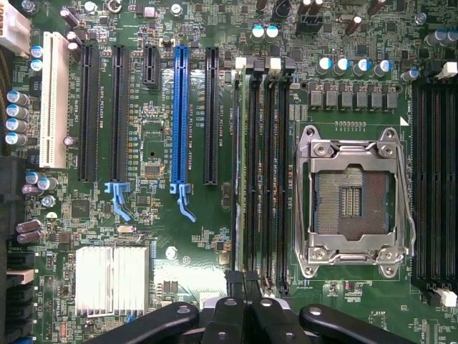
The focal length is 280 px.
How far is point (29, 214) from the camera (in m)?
0.188
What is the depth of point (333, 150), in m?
0.192
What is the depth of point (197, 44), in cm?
19.3
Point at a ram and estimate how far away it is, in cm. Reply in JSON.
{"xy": [242, 172], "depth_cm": 18.2}
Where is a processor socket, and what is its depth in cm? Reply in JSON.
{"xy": [355, 201], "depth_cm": 19.2}
